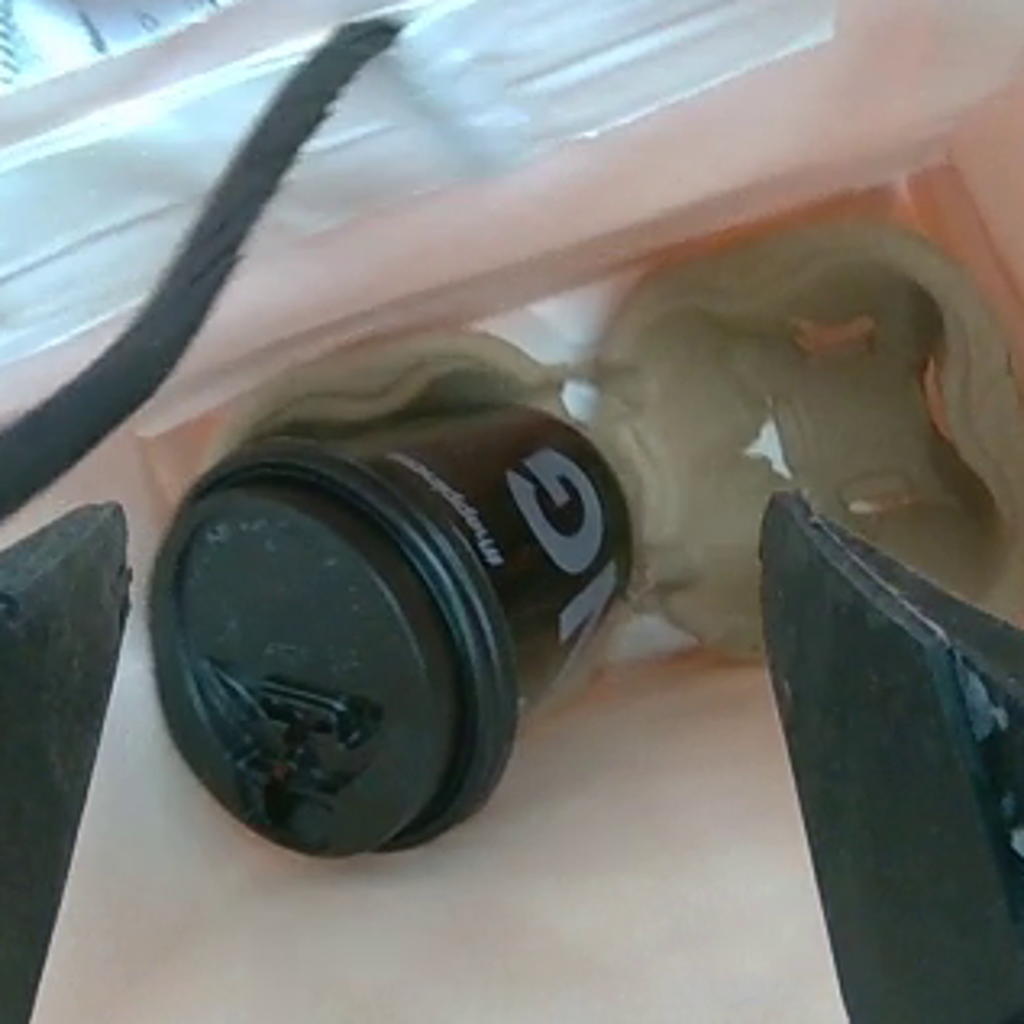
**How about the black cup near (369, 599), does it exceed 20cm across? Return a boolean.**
False

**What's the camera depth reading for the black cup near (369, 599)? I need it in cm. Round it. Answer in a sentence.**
The black cup near (369, 599) sits 24cm from the camera.

